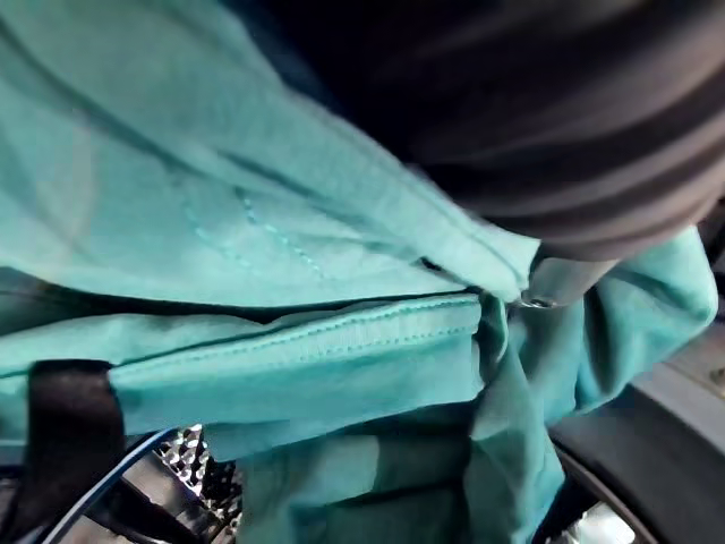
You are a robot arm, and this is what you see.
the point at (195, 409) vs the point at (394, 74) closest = The point at (394, 74).
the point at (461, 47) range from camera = 0.064 metres.
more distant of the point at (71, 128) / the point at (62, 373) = The point at (62, 373).
